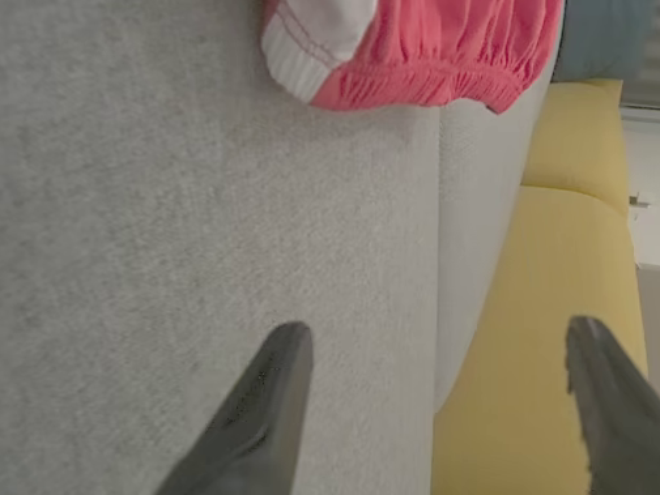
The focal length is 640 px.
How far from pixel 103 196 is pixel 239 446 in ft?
0.230

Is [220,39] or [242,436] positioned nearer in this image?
[242,436]

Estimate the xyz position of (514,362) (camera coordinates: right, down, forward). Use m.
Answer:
(0.306, 0.191, 1.026)

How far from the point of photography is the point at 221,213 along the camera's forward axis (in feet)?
0.549

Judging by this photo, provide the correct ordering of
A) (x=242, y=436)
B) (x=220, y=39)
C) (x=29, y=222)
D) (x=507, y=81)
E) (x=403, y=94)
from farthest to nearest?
1. (x=507, y=81)
2. (x=403, y=94)
3. (x=220, y=39)
4. (x=29, y=222)
5. (x=242, y=436)

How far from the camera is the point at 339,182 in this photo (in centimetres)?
23.1

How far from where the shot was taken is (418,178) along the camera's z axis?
0.344 meters

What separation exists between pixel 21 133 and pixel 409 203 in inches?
9.16

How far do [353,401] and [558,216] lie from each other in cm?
137.3

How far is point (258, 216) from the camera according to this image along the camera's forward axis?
7.18 inches

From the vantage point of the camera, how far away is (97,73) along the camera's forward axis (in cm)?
12.7

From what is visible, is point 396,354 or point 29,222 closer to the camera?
point 29,222

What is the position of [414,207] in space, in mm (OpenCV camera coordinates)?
(46, -22, 343)

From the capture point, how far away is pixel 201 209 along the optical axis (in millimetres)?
160

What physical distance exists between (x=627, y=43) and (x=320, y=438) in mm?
2843

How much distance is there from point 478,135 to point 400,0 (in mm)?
569

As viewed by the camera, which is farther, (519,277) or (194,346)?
(519,277)

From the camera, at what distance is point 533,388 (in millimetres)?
966

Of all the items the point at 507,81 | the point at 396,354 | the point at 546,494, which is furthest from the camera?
the point at 546,494

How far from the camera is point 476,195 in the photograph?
739 mm

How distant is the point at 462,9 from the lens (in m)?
0.187

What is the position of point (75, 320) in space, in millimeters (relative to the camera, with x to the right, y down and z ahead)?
(-48, 14, 131)

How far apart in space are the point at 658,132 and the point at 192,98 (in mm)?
3445
